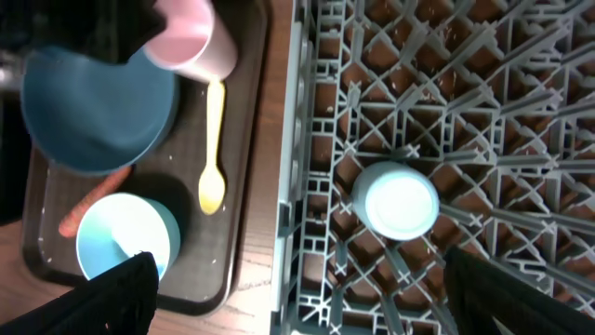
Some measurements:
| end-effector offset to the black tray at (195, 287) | 0.126 m to the left, 0.224 m down and 0.208 m forward |
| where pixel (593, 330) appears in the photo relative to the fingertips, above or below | Below |
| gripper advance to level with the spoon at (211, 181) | 0.255 m |
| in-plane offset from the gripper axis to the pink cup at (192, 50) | 0.105 m to the left and 0.051 m up |
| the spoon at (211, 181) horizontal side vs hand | Left |
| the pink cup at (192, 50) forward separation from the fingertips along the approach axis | 0.255 m |
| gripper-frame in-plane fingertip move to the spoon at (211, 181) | 0.103 m to the left and 0.100 m down |
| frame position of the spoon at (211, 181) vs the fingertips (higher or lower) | Higher |
